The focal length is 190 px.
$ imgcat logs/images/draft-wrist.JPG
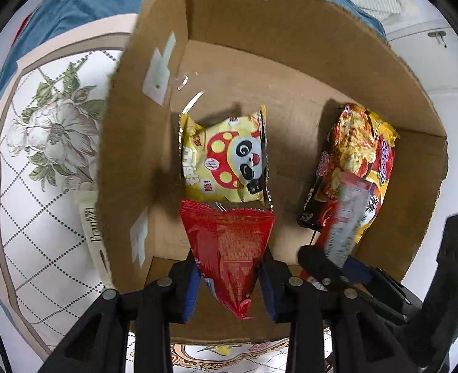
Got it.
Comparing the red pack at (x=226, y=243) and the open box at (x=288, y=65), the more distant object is the open box.
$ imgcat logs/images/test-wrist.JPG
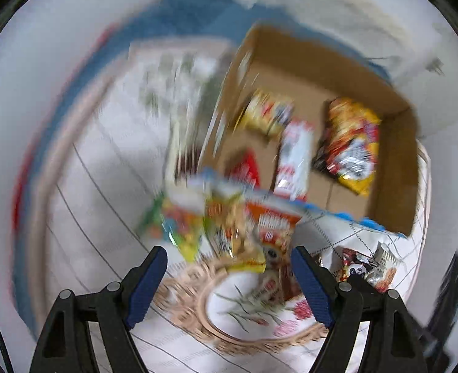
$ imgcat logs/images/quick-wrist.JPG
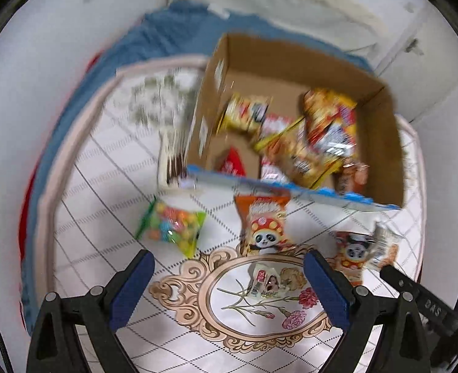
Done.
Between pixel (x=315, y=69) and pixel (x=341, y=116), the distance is ten centimetres.
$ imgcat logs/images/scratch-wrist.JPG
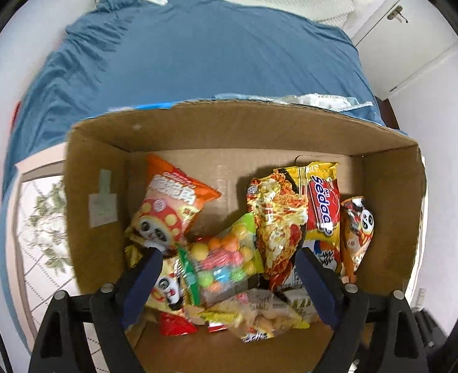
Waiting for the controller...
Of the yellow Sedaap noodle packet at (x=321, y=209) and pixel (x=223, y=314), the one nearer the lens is pixel (x=223, y=314).
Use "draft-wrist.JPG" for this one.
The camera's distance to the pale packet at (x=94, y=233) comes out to fourteen centimetres.
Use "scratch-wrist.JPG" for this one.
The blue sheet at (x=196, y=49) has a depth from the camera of fifty-one centimetres.
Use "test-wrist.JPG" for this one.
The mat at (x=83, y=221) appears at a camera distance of twenty centimetres.
